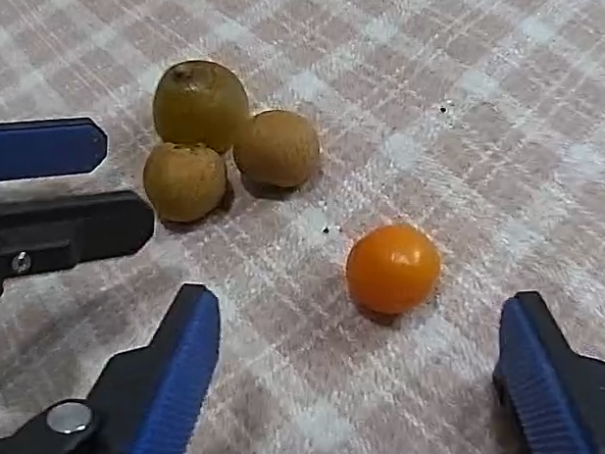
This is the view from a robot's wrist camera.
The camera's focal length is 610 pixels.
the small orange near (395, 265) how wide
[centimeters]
2.7 cm
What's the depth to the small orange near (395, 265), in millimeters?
150 mm
